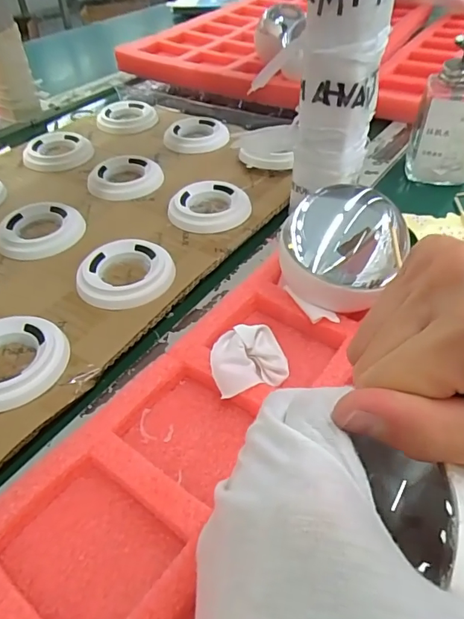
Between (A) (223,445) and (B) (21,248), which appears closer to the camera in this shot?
(A) (223,445)

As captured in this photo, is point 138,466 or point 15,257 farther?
point 15,257

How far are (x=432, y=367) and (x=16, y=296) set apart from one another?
11.66 inches

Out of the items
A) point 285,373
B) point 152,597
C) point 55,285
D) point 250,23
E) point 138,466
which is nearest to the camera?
point 152,597

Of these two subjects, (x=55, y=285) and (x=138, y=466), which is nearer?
(x=138, y=466)

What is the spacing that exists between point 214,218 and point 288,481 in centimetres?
28.6

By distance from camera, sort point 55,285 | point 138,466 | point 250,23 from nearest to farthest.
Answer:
point 138,466
point 55,285
point 250,23

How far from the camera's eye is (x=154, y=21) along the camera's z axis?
1.198 m

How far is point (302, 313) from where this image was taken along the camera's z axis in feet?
0.922

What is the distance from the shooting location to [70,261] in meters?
0.367

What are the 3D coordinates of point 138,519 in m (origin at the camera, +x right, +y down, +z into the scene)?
(-0.042, 0.095, 0.207)

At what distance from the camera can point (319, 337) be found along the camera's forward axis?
280 mm

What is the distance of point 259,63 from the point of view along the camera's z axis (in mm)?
642

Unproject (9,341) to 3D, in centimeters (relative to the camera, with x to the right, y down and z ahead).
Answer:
(-14.5, 2.1, 30.0)

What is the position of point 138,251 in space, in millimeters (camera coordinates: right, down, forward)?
(-73, -45, 357)

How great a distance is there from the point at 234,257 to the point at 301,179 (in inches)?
3.52

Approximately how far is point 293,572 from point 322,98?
1.038ft

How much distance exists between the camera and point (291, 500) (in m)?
0.121

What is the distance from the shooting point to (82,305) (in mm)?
325

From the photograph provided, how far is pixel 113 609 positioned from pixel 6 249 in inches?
11.20

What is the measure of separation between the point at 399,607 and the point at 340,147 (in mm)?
314

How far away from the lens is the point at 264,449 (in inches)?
5.84

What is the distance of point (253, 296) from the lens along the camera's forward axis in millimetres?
294
